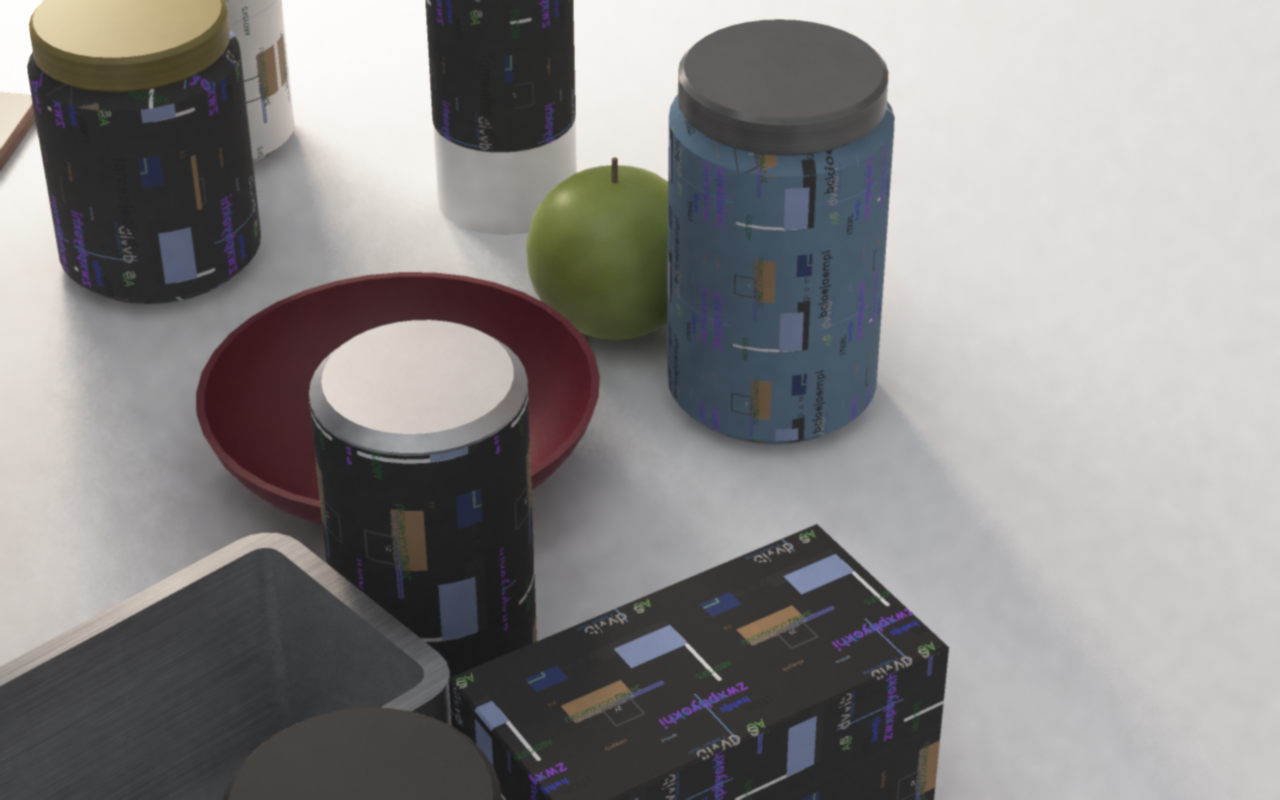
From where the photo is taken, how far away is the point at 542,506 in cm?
88.7

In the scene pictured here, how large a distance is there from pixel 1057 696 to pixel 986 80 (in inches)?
15.99

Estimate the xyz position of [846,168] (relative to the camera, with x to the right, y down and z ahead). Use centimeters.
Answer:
(7.1, -7.9, 84.4)

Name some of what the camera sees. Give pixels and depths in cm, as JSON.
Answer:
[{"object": "jar", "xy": [777, 229], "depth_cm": 85.2}]

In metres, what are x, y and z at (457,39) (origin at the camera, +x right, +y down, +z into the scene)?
(-0.072, -0.143, 0.979)

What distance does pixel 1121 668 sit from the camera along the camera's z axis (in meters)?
0.82

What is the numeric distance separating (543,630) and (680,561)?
0.06 meters

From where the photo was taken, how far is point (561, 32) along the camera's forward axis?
0.99 metres

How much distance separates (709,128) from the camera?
844 mm

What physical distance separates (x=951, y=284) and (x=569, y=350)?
0.581 feet

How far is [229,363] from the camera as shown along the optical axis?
2.975ft

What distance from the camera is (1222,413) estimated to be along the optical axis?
0.93m

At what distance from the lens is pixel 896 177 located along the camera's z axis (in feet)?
3.50

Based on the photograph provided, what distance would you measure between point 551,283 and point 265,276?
13.6 cm

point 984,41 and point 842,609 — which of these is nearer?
point 842,609

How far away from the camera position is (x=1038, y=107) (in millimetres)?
1113

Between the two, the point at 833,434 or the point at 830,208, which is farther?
the point at 833,434

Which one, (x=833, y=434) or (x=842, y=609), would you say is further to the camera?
(x=833, y=434)
